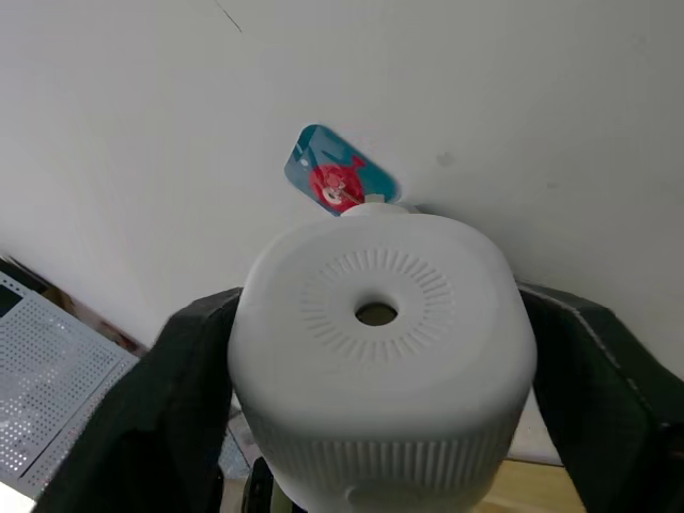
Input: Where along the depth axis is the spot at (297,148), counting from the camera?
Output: It's about 5.2 in away.
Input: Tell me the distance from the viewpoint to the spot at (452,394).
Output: About 2.6 in.
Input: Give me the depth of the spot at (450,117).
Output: Looks like 3.8 in.
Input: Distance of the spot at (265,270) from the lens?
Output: Its depth is about 3.4 in.
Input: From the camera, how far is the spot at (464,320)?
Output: It's about 3.0 in away.
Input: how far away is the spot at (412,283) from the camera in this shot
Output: Its depth is about 3.3 in.
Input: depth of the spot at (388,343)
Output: It's roughly 3.0 in from the lens.
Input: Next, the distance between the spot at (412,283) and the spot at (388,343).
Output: About 0.6 in, straight-line.
